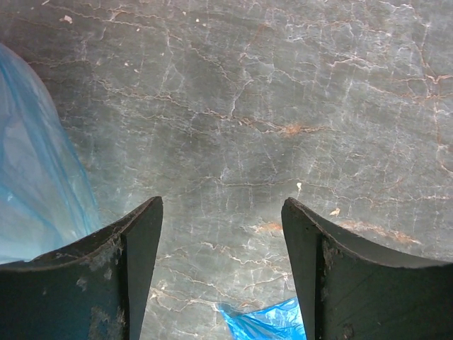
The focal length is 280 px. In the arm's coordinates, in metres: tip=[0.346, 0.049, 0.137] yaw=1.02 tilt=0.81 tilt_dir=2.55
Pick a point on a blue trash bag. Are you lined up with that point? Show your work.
Blue trash bag: pixel (279, 321)
Where the gripper would land if lowered vertically: (216, 179)
Gap right in the image ≈ 0.065 m
Gap up in the image ≈ -0.154 m
Image right, in the arm's axes = (cos(yaw), sin(yaw)) = (cos(1.02), sin(1.02)) = (0.523, 0.852)
Image up, in the arm's axes = (-sin(yaw), cos(yaw)) = (-0.852, 0.523)
Move = gap right · image right + gap up · image up = 0.065 · (0.523, 0.852) + (-0.154) · (-0.852, 0.523) = (0.165, -0.025) m
Target = tip + move = (0.346, 0.049) + (0.165, -0.025) = (0.511, 0.024) m
Length of the move = √(0.165² + (-0.025)²) = 0.167 m
Lined up (within 0.02 m)? 0.167 ≥ 0.02, so no
